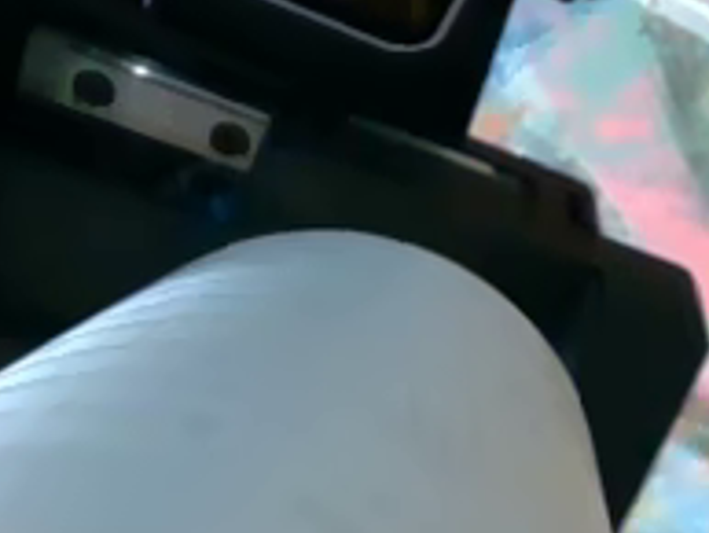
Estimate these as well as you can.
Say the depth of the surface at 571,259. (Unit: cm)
~17.4 cm
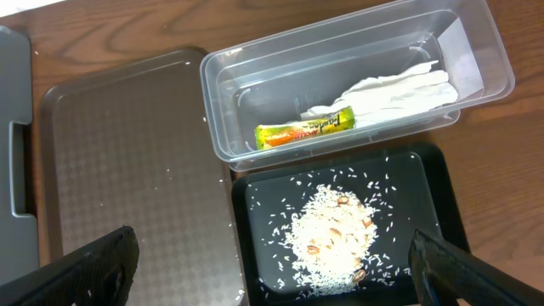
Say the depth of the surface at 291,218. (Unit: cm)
~38.0 cm
